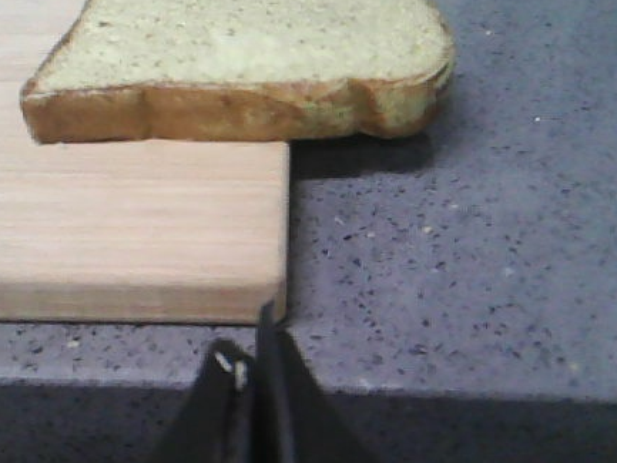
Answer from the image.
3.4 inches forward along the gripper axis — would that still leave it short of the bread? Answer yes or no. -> Yes
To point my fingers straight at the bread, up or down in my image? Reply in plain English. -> Move the hand up.
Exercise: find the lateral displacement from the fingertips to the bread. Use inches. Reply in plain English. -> About 0.2 inches right, I think.
